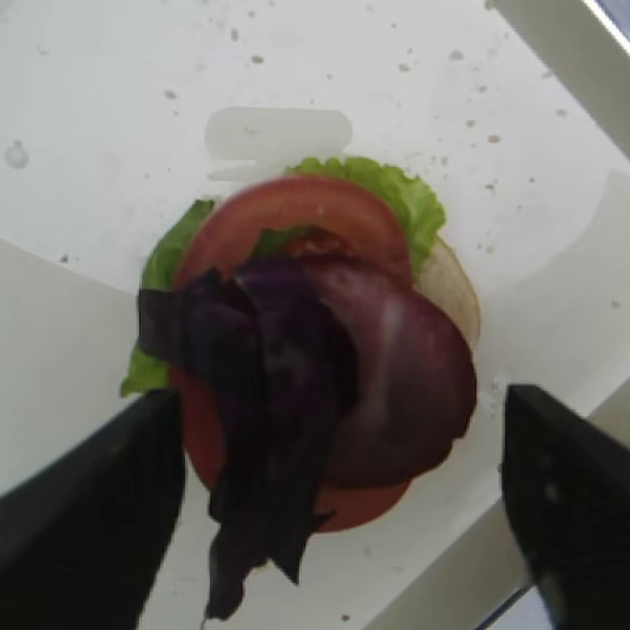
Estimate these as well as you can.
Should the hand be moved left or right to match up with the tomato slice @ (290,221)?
left
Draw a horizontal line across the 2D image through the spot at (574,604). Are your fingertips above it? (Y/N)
Y
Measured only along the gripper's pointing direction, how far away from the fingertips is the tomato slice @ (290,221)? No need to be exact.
5 centimetres
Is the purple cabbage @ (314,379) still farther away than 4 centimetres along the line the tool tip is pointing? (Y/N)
N
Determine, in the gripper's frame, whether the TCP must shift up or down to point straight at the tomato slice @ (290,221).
up
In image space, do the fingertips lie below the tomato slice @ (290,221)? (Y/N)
Y
